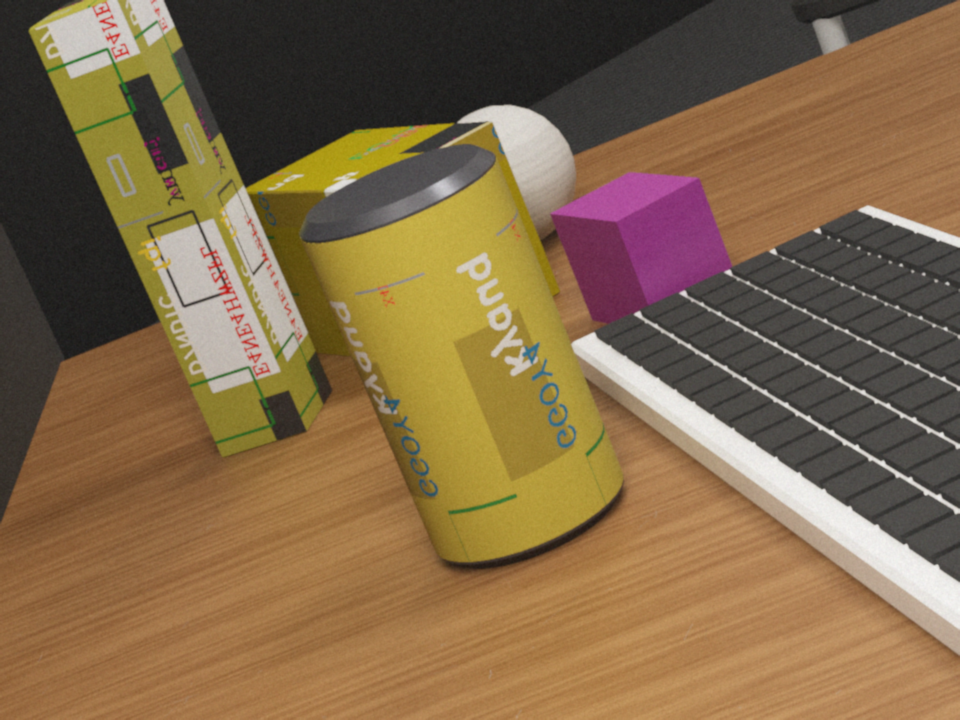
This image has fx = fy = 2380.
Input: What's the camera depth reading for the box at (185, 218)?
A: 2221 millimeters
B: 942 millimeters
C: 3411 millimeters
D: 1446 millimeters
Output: B
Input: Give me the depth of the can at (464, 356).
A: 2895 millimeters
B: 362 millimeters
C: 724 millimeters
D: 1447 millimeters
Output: C
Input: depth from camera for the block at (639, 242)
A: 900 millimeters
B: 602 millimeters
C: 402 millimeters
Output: A
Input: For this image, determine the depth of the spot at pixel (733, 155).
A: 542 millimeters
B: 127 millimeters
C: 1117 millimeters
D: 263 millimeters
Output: C
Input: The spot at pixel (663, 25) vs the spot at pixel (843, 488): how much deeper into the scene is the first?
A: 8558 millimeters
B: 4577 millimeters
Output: B
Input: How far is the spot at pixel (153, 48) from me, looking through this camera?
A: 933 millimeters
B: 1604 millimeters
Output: A
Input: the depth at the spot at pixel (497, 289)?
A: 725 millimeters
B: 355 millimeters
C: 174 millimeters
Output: A
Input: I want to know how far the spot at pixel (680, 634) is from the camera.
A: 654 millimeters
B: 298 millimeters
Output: A
